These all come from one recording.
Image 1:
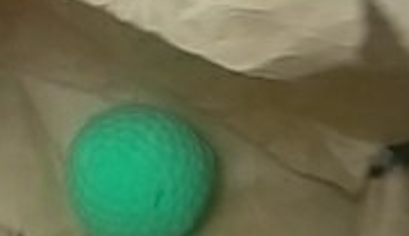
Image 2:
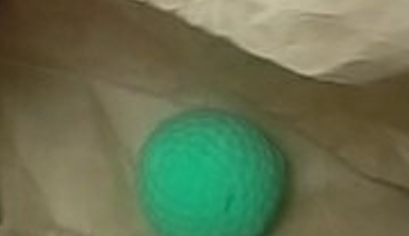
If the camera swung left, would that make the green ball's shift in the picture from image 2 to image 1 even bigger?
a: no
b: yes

a: no

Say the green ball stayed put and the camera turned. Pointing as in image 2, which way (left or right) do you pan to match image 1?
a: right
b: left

a: right

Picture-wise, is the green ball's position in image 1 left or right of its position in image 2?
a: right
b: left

b: left

